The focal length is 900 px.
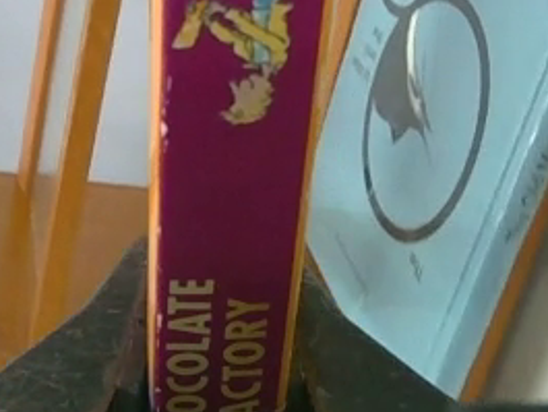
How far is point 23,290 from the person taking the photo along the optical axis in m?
0.340

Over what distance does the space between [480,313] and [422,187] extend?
51 mm

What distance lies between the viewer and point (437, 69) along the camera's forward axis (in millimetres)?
315

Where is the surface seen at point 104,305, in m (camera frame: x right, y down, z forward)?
(-0.021, 0.012, 0.109)

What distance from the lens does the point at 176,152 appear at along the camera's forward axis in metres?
0.072

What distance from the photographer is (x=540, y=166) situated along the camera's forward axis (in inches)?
10.33

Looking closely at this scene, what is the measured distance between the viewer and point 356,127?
374 millimetres

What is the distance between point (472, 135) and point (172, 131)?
23.0cm

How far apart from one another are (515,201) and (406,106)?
7.9cm

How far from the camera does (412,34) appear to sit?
33.5cm

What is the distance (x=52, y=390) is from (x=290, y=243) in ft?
0.087

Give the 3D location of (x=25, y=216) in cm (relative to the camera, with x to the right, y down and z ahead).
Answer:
(-10.9, 0.4, 39.2)

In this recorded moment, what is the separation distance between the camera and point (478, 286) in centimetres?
28.2

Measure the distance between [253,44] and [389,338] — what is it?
27.2 centimetres

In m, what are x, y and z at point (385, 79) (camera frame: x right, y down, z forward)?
(0.043, -0.050, 0.352)

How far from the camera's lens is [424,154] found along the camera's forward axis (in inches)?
12.51

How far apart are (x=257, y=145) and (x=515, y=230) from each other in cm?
21.2

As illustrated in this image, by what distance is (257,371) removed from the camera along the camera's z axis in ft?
0.281
